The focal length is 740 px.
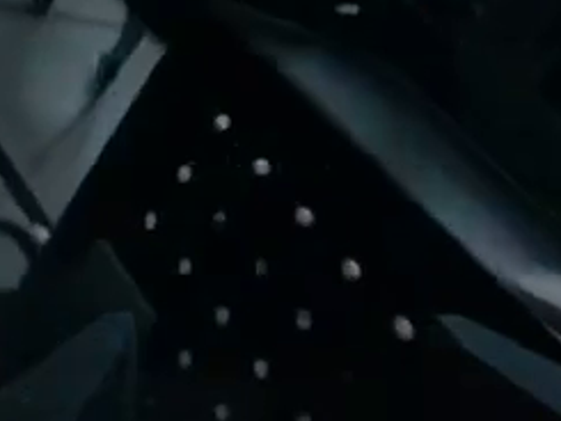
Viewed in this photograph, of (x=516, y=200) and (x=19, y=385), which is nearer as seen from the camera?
(x=19, y=385)

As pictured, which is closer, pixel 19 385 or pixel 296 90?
pixel 19 385

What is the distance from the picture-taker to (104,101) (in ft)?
9.103

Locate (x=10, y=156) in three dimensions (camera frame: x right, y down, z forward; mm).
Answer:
(-809, -161, 2172)

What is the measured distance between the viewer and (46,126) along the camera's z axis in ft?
7.926

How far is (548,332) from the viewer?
174mm

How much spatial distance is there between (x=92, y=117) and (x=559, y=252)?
2.448 metres

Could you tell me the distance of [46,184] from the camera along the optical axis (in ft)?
7.144

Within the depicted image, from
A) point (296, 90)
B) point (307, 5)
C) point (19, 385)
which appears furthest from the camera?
point (307, 5)

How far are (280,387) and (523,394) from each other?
10.14 inches

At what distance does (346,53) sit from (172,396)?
20.2 cm

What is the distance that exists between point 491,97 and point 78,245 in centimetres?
23.6

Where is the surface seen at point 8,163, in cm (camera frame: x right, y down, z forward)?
(-80.5, -13.9, 214.1)

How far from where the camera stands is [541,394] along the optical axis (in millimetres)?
81

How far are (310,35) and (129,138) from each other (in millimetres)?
108

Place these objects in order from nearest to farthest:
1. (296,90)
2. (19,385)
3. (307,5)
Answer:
(19,385) → (296,90) → (307,5)

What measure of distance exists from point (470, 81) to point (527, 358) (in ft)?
1.130

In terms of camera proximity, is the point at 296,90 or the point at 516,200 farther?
the point at 516,200

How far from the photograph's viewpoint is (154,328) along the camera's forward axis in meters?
0.371

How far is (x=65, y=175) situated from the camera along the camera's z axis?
226.5 centimetres

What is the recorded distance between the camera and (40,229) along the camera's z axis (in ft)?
6.543

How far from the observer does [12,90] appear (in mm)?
2475

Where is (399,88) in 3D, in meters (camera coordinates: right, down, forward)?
(0.065, -0.068, 0.425)
